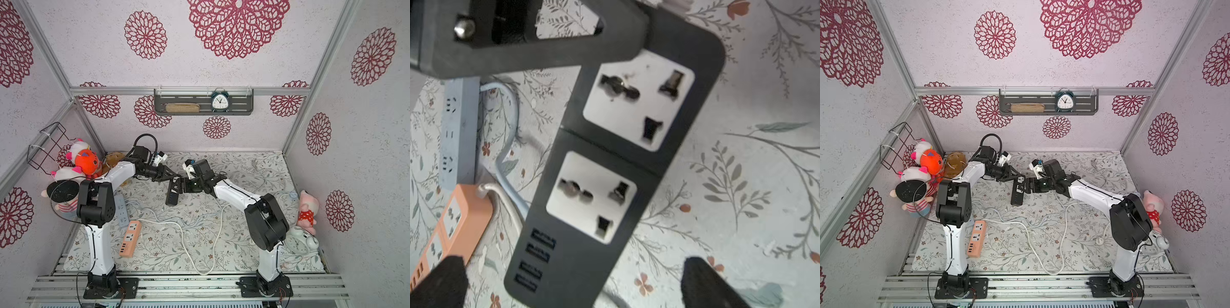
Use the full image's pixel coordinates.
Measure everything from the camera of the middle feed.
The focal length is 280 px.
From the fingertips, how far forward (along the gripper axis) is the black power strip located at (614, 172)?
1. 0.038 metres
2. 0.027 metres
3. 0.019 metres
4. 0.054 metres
1

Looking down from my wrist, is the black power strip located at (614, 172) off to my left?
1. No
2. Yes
1

